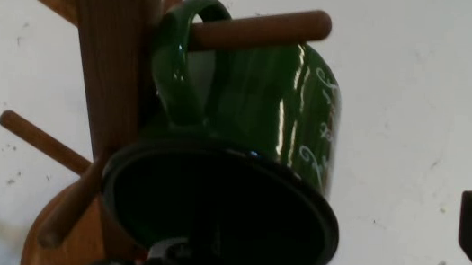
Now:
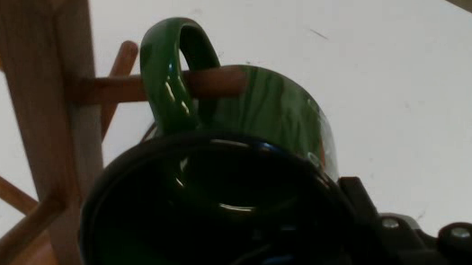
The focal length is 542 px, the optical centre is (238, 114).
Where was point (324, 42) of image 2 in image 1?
out of view
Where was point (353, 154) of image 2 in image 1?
[367, 102]
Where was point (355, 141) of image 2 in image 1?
[368, 90]
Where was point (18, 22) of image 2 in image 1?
out of view
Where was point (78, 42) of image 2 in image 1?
out of view
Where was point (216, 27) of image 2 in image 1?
out of view
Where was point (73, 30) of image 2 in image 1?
out of view
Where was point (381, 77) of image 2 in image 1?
[391, 25]
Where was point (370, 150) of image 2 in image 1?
[383, 98]
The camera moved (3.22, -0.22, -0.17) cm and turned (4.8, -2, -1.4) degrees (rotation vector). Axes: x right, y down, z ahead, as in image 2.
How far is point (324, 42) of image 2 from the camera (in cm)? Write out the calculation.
Match in image 1: out of view, so can't triangulate
Estimated depth ≈ 61.4 cm
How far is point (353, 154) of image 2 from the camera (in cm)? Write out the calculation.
Match in image 1: (367, 102)
Lens distortion: small
Without the rotation = (367, 102) rotated by (-4.8, 2, 1.4) degrees = (387, 151)
Shift in x = 387 − 353 = 34 px
Pixels from centre = 387 − 238 = 149 px
Depth = (focal length × move right − pixels from centre × move ahead) / shift = (542 × 3.22 − 149 × (-0.17)) / 34 = (1745.24 − (-25.33)) / 34 = 1770.57 / 34 = 52.1 cm
